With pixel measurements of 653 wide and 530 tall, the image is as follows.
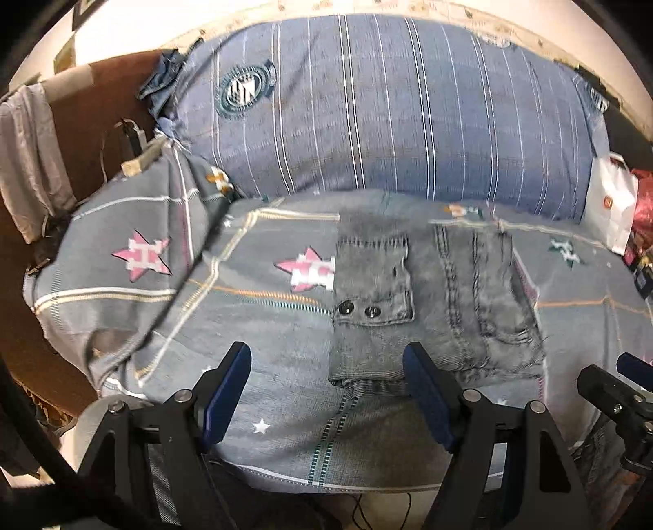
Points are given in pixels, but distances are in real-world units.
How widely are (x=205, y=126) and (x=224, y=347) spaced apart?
529 mm

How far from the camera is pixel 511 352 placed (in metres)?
0.18

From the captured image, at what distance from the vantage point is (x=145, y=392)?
0.23 metres

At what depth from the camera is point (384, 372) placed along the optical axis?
0.612ft

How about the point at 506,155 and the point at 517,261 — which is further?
the point at 506,155

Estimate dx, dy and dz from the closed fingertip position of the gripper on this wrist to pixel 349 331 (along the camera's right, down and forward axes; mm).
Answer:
(22, 12, 86)

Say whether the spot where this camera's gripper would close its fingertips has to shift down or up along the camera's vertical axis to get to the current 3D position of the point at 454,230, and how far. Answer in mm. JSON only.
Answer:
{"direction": "up", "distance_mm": 93}

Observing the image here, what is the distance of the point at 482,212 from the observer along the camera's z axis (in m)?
0.41

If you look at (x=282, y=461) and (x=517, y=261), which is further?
(x=517, y=261)

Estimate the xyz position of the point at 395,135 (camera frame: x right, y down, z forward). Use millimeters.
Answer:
(147, -297, 447)

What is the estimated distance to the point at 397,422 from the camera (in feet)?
0.65

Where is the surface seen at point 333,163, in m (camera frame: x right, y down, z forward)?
(0.019, -0.246, 0.496)

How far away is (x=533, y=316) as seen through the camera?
207 mm

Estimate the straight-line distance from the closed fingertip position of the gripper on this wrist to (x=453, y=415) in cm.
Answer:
8.0

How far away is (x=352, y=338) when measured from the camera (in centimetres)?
21.1

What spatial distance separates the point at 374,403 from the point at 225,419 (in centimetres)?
17.7

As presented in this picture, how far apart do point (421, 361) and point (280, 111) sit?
55.7 centimetres

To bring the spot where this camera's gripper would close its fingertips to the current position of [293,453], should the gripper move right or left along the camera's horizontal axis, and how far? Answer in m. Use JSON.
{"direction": "left", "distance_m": 0.029}

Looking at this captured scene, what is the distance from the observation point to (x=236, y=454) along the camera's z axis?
194 millimetres

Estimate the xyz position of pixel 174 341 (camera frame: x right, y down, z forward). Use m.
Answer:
(-0.199, 0.084, 0.283)

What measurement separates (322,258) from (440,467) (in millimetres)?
298

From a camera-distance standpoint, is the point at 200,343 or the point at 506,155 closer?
the point at 200,343

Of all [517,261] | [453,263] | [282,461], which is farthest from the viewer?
[517,261]

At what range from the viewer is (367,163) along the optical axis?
1.597ft

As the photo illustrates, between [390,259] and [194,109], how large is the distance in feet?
1.97

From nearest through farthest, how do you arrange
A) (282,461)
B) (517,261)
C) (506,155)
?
(282,461) → (517,261) → (506,155)

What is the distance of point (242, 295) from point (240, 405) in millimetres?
149
